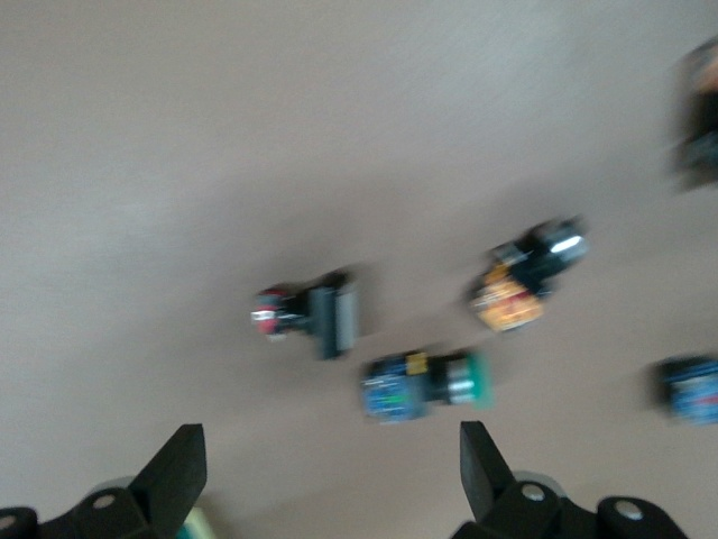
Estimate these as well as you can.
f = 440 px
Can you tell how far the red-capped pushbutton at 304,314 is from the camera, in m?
0.276 m

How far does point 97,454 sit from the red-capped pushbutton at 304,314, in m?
0.221 m

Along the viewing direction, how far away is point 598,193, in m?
0.265 m

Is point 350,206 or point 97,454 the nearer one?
point 350,206

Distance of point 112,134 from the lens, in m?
0.271 m

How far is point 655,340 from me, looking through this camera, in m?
0.290 m

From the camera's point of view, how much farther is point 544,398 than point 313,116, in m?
0.046 m

